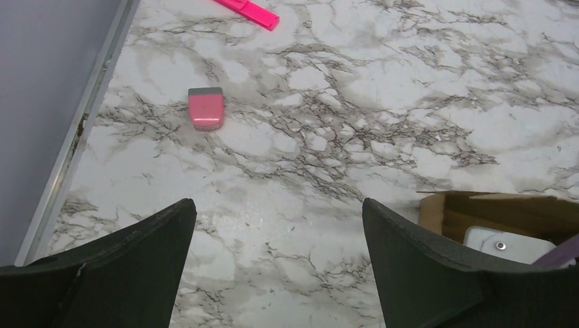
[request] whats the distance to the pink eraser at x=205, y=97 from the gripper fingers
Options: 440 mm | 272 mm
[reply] 272 mm
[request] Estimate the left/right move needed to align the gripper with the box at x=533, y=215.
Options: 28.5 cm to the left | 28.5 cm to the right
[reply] 28.5 cm to the right
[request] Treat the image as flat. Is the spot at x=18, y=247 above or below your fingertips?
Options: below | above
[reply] below
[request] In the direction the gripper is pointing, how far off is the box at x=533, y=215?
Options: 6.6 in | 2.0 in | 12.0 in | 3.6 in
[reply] 3.6 in
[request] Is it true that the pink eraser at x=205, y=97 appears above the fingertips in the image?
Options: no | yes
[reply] yes
